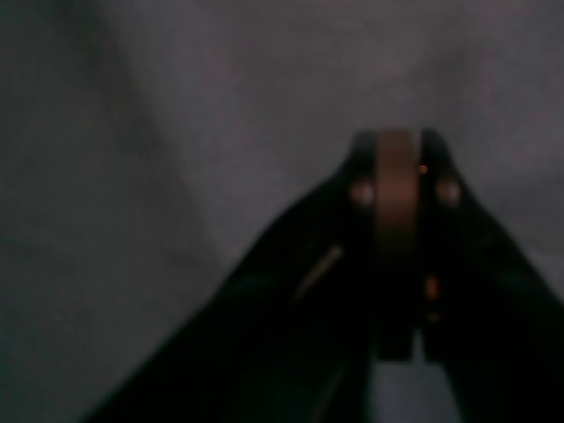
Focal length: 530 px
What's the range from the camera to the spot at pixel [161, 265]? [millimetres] 153 millimetres.
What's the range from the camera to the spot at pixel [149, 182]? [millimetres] 157 millimetres.
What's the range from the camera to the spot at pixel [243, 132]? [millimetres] 147 millimetres.
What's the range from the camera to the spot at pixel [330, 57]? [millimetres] 139 millimetres.
